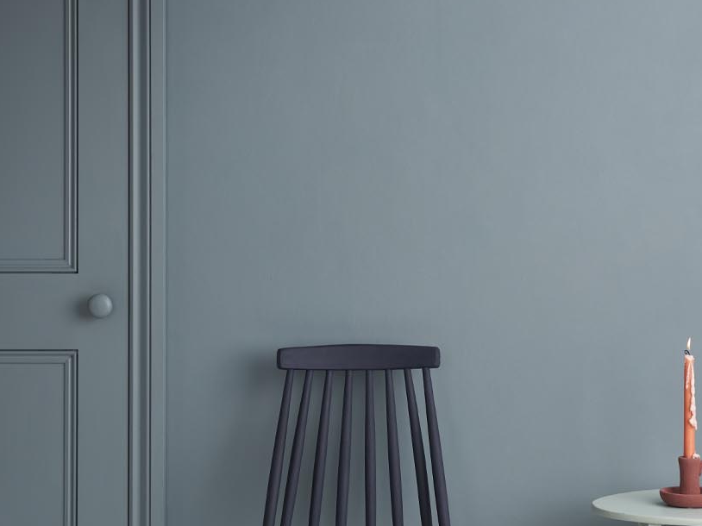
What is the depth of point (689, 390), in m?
2.10
